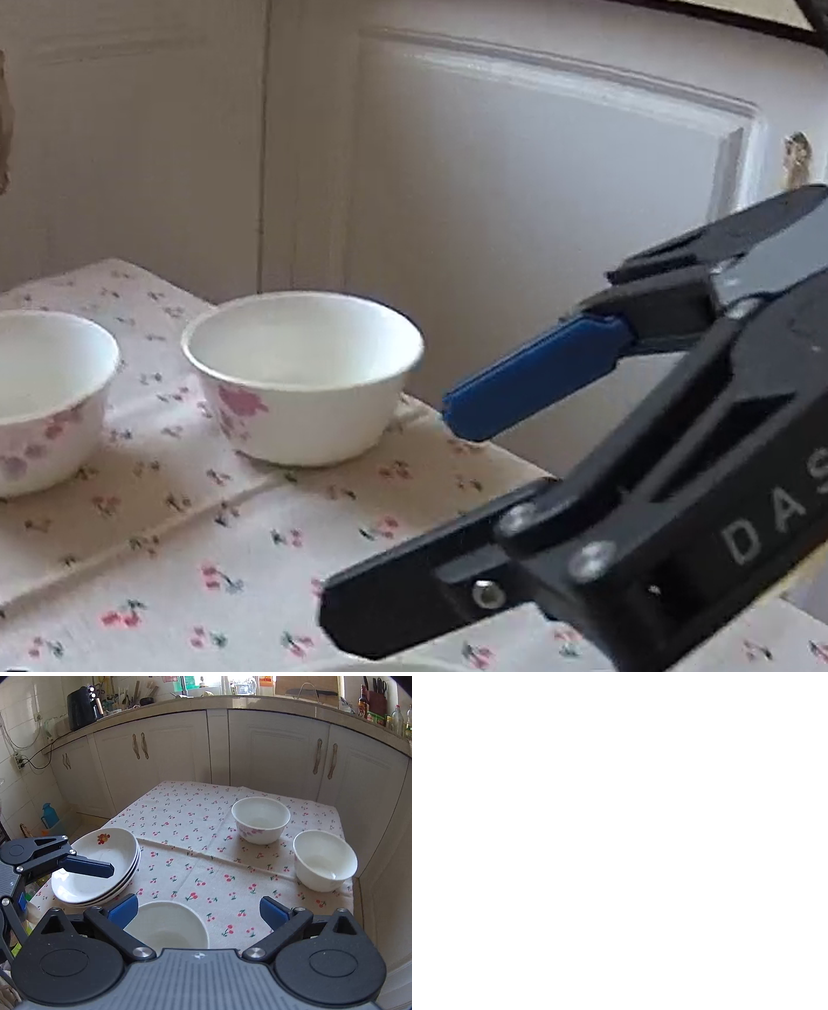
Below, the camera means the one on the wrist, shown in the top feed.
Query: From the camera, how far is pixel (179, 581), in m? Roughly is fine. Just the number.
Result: 0.32
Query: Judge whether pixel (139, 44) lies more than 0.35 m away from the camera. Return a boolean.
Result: true
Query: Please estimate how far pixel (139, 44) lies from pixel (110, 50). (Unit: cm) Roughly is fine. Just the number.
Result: 4
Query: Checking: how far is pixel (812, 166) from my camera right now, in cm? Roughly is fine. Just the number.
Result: 63
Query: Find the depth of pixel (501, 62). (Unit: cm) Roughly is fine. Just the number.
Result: 79
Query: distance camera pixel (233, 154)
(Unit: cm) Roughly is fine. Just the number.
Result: 99
